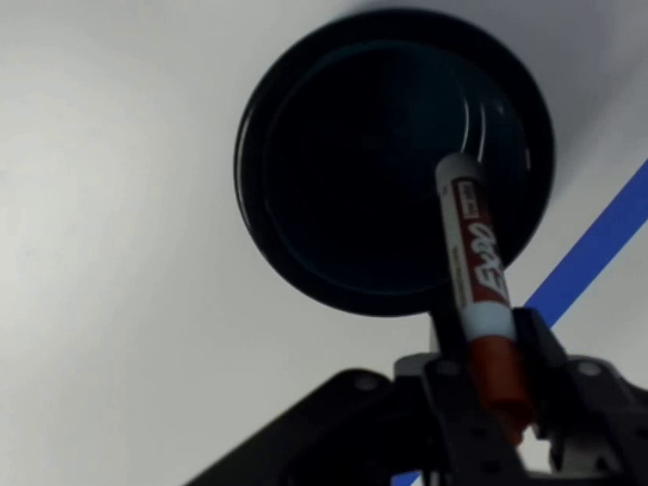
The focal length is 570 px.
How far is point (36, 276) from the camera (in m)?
0.291
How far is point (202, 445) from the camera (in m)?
0.353
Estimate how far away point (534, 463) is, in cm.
36.6
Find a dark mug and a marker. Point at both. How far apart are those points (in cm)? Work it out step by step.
Dark mug: at (367, 168), depth: about 25.9 cm
Marker: at (473, 244), depth: about 18.5 cm
Gap across the image: about 5.4 cm
Depth gap = 25.9 - 18.5 = 7.4 cm
Distance = sqrt(gap across the image^2 + depth gap^2) = sqrt(5.4^2 + 7.4^2) = 9.2 cm
